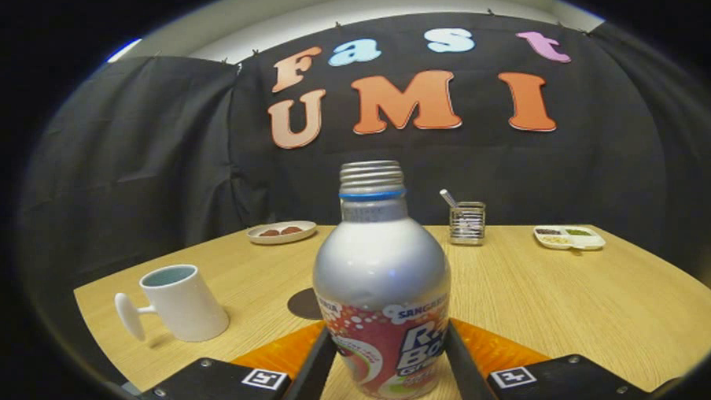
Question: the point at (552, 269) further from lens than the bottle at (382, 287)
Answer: Yes.

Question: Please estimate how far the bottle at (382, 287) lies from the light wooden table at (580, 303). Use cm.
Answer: 32.2 cm.

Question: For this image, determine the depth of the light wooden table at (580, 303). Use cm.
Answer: 21.0 cm.

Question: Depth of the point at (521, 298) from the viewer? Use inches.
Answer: 10.5 in.

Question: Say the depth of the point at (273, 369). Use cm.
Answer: 8.1 cm.

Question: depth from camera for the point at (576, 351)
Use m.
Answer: 0.134 m.

